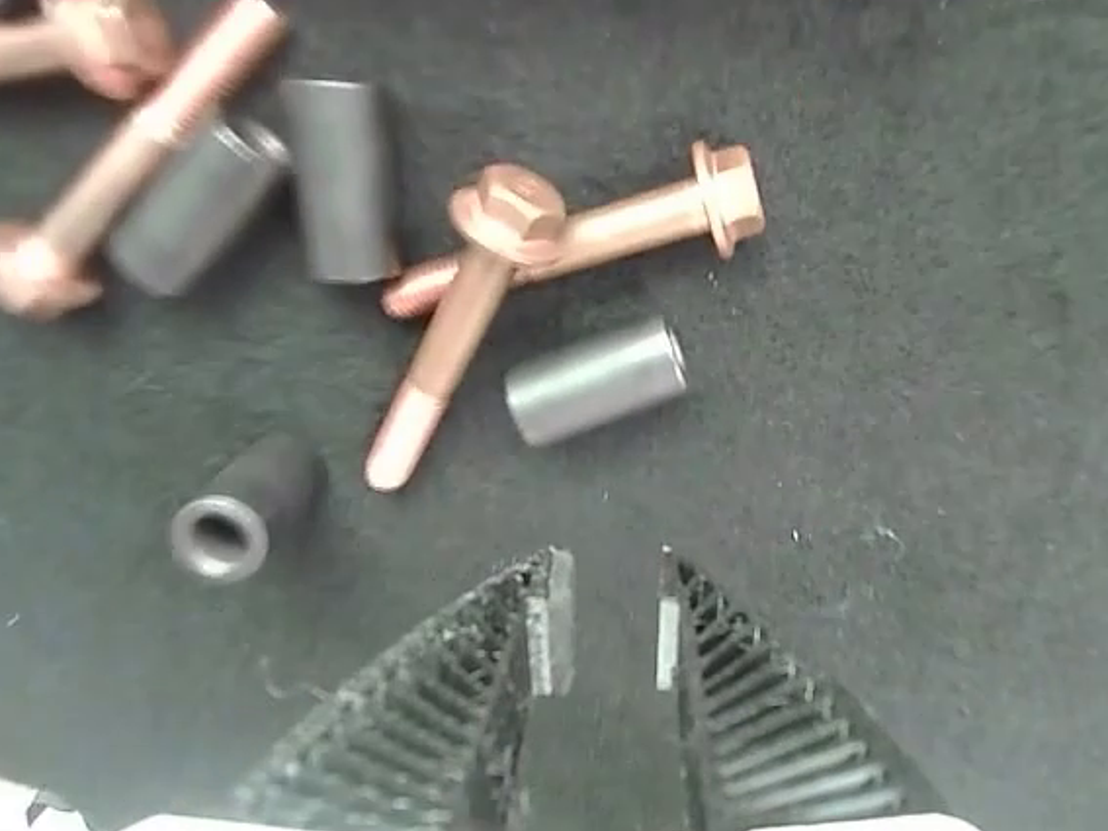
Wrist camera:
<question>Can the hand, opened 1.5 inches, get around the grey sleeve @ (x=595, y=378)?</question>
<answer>Yes.</answer>
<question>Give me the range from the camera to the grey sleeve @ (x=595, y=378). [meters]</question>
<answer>About 0.18 meters.</answer>
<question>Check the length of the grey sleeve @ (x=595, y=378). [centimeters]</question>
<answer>About 4 centimeters.</answer>
